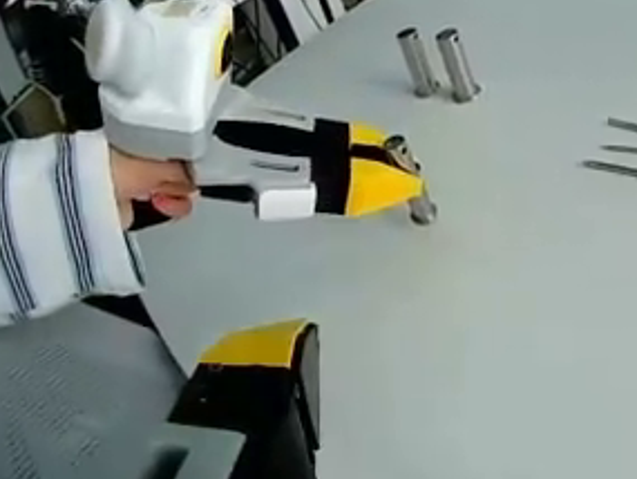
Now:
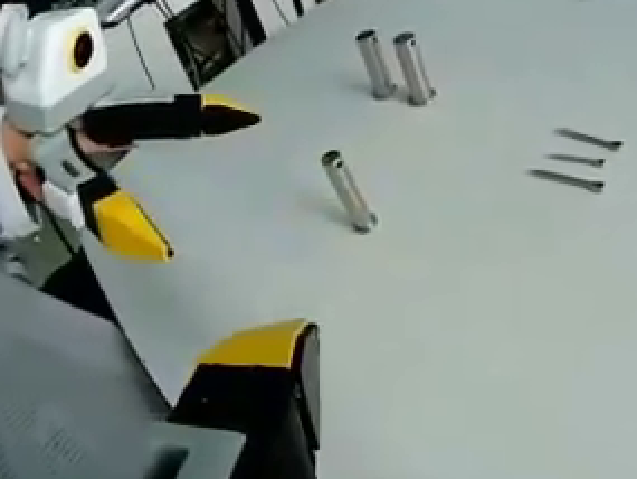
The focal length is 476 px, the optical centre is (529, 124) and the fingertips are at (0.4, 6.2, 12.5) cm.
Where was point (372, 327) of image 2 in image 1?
[422, 322]
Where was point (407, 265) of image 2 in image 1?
[462, 259]
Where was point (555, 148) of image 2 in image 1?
[607, 139]
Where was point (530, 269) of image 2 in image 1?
[589, 260]
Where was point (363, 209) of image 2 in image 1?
[423, 199]
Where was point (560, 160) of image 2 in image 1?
[613, 150]
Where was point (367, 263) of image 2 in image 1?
[423, 257]
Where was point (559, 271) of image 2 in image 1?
[618, 262]
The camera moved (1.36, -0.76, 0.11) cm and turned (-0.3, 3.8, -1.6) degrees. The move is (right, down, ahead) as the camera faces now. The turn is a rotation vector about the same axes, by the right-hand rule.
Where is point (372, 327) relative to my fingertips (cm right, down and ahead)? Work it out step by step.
Same point in image 1: (422, 322)
Lens distortion: too large to triangulate
Depth ≈ 24.2 cm
Right of the camera ≈ -9.0 cm
Down from the camera ≈ 11.6 cm
From the fingertips = (right, down, depth) - fingertips = (-9.0, 11.6, 24.2) - (0.4, 6.2, 12.5) = (-9.4, 5.4, 11.7) cm
If I closed now, would that point be between the fingertips? no
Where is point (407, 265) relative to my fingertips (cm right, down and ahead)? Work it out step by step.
Same point in image 1: (462, 259)
Lens distortion: too large to triangulate
Depth ≈ 27.7 cm
Right of the camera ≈ -7.5 cm
Down from the camera ≈ 8.7 cm
From the fingertips = (right, down, depth) - fingertips = (-7.5, 8.7, 27.7) - (0.4, 6.2, 12.5) = (-7.9, 2.5, 15.2) cm
If I closed now, would that point be between the fingertips? no
